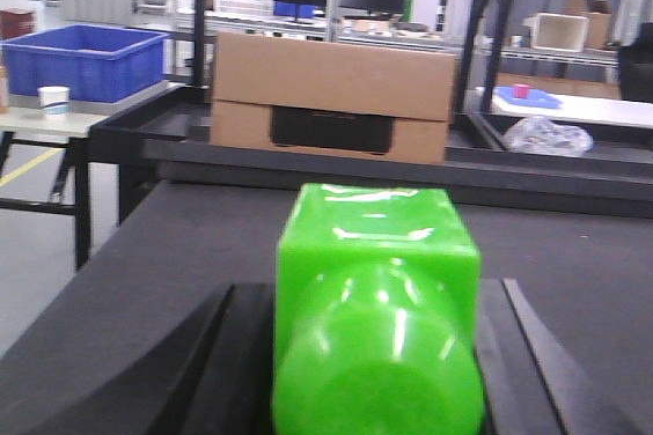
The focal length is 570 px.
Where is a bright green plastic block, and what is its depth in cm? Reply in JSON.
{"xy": [378, 245], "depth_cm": 8.9}
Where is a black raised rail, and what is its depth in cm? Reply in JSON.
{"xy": [349, 164], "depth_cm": 106.1}
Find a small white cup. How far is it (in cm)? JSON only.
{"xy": [53, 97], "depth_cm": 144.1}
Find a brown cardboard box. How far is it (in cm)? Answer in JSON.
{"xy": [330, 95], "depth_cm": 105.1}
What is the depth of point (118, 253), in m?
0.81
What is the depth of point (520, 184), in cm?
109.0
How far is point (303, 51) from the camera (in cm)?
102.9
